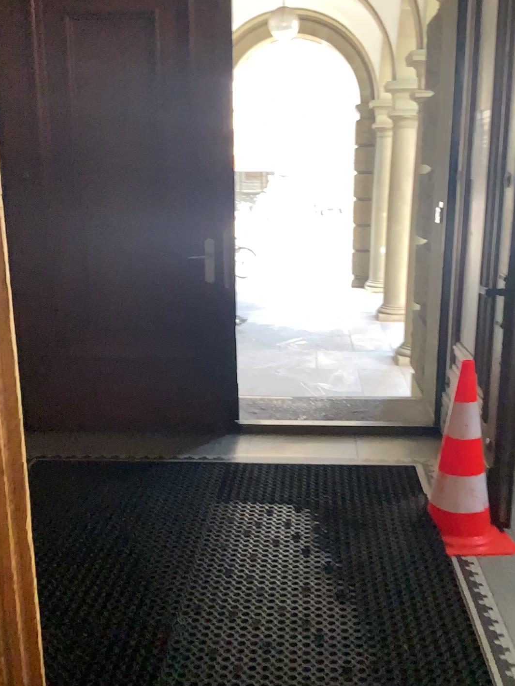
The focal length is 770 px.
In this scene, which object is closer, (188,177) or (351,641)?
(351,641)

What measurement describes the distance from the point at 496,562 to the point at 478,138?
1934 millimetres

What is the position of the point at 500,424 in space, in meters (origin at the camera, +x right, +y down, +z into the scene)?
(0.99, 0.33, 3.11)

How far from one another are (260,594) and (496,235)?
5.32ft

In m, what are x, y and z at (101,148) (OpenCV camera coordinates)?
(-0.84, -1.04, 4.23)

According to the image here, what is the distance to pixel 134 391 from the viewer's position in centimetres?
447

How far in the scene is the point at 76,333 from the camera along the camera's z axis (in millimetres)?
4464

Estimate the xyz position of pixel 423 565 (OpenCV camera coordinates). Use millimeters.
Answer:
(635, 849, 2899)

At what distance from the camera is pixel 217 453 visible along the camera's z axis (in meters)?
4.14

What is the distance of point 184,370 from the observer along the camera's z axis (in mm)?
4424

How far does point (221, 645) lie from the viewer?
2430 mm

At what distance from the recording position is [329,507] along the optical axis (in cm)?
346

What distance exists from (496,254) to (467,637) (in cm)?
144

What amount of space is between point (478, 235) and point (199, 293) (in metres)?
1.54

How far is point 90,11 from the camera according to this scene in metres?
4.07

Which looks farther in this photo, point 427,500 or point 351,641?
point 427,500

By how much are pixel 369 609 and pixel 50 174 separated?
2.91 metres

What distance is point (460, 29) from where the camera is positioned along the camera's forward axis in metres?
3.67

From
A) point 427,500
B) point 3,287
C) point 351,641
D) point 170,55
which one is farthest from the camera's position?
point 170,55

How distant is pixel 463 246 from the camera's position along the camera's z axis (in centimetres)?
381

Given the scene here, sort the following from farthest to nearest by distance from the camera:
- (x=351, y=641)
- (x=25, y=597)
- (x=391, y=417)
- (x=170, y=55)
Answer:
(x=391, y=417) > (x=170, y=55) > (x=351, y=641) > (x=25, y=597)

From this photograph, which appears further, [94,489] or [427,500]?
[94,489]

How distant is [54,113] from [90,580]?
2.55 metres
